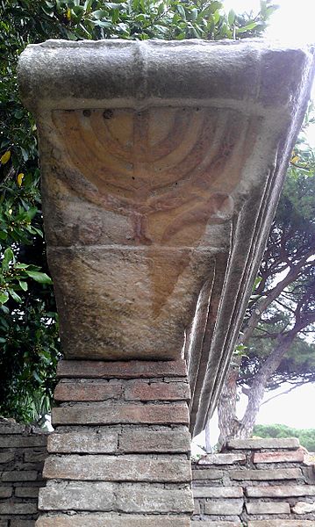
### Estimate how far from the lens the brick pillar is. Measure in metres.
2.13 meters

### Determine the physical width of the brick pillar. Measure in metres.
0.48 meters

